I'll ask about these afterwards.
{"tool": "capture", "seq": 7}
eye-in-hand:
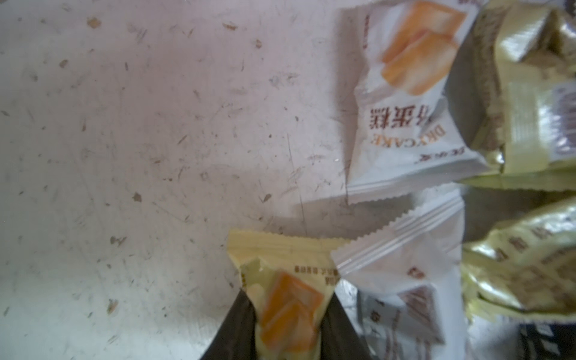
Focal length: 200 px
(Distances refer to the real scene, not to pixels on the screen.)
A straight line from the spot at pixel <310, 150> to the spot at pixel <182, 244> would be 0.078 meters long.
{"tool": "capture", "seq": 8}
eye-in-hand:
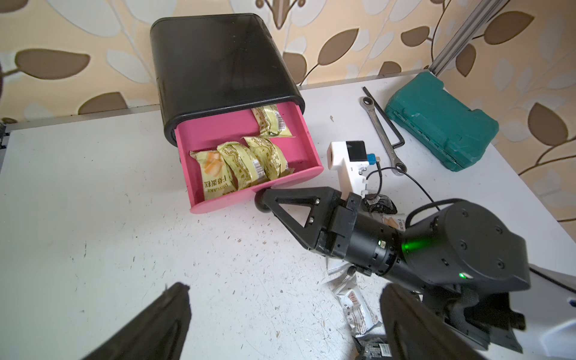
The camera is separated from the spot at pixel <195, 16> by 0.354 meters.
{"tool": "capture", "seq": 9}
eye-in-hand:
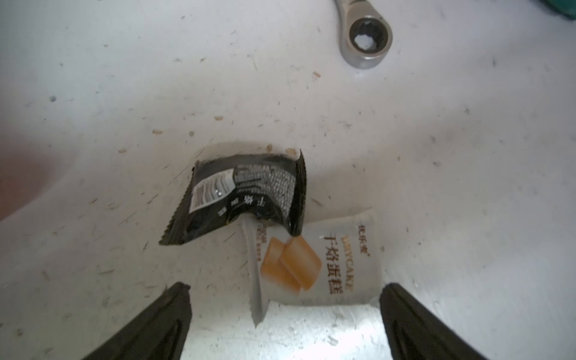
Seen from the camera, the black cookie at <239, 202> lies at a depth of 0.110 meters.
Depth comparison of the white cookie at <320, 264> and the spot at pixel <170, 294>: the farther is the white cookie at <320, 264>.
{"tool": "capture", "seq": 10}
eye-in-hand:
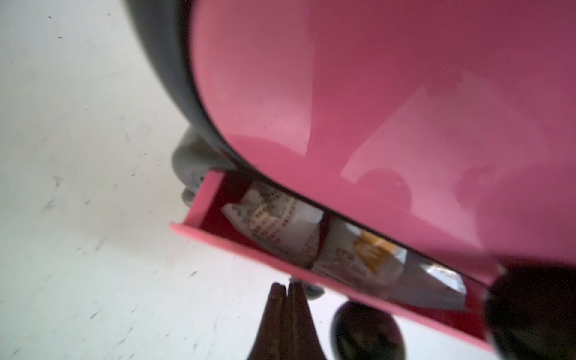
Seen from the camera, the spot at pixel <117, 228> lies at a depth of 0.135 meters.
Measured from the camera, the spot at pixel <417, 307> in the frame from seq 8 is 0.076 meters away.
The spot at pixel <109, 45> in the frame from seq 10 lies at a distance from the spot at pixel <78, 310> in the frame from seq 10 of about 0.180 meters.
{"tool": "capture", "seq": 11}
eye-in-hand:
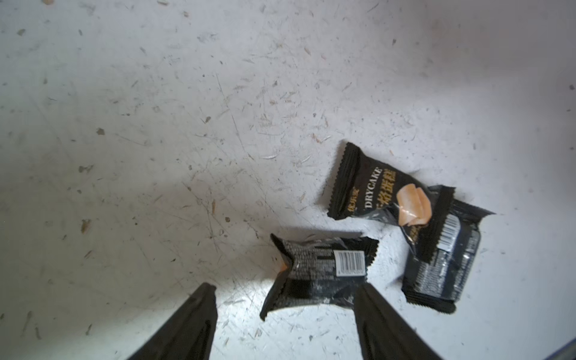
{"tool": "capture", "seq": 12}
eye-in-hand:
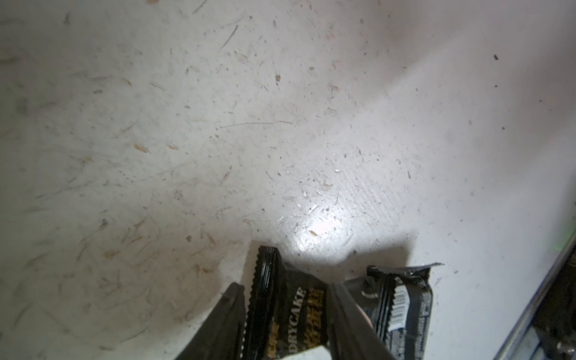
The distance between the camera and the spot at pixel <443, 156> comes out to 0.156 meters.
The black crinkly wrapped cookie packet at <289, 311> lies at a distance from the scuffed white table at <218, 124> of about 0.095 meters.
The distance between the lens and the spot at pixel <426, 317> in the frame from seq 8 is 0.071 meters.
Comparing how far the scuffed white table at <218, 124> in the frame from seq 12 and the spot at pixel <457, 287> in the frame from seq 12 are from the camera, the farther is the spot at pixel <457, 287> in the frame from seq 12.
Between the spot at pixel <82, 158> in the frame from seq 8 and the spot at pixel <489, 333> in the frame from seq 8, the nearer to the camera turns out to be the spot at pixel <489, 333> in the frame from seq 8.
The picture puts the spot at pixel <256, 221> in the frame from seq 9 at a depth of 0.118 meters.
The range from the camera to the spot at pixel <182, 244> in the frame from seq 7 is 0.102 meters.
